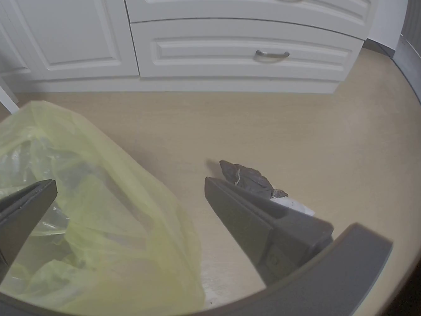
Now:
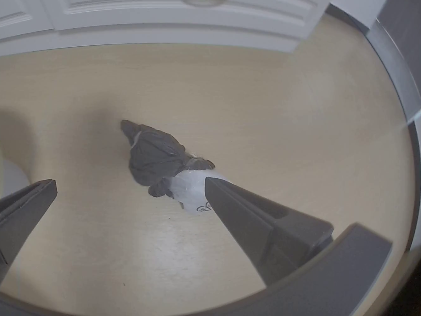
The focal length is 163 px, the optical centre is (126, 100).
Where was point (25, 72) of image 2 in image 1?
[104, 111]
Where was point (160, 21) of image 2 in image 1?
[233, 74]
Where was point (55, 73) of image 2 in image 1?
[138, 115]
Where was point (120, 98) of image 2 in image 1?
[203, 141]
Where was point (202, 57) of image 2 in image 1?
[264, 104]
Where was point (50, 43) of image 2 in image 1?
[129, 86]
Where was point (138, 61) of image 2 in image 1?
[213, 108]
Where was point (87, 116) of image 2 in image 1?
[176, 156]
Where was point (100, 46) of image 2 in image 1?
[176, 93]
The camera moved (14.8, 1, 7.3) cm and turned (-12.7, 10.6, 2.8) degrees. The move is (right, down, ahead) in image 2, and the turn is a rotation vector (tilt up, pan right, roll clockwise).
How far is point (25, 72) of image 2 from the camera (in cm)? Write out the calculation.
Match in image 1: (104, 111)
Lens distortion: too large to triangulate
Estimated depth: about 47.2 cm
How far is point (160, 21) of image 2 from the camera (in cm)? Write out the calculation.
Match in image 1: (233, 74)
Lens distortion: too large to triangulate
Estimated depth: about 39.3 cm
